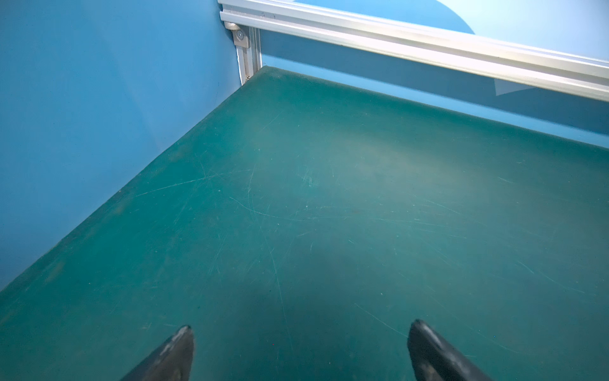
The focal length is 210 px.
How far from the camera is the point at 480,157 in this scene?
27.1 centimetres

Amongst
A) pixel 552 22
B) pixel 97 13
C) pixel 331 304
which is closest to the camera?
pixel 331 304

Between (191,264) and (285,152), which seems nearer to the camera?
(191,264)

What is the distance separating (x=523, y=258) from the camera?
192mm

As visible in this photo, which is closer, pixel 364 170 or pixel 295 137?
pixel 364 170

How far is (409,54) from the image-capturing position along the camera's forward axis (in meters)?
0.276

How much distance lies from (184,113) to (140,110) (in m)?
0.058

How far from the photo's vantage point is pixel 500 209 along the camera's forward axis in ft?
0.732

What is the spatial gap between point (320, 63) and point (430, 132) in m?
0.201

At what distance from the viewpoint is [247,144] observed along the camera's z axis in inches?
9.99

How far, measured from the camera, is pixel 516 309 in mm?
165

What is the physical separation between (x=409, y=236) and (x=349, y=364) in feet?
0.372

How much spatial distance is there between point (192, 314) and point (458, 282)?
0.207 metres

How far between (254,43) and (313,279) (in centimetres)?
36.2

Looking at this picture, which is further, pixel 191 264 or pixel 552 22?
pixel 552 22

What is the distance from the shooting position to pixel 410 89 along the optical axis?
13.12 inches

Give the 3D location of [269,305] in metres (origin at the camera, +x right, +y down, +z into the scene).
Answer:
(-0.023, 0.071, 0.155)

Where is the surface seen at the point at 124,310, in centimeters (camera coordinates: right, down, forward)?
(-12.2, 7.0, 14.7)

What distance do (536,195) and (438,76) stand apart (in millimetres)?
190

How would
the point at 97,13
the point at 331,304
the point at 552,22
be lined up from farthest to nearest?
the point at 552,22 > the point at 97,13 > the point at 331,304

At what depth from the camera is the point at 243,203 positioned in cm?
20.4

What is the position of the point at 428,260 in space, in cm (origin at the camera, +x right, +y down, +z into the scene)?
(11.1, 4.7, 18.4)

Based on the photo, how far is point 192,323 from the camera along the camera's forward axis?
14.5cm
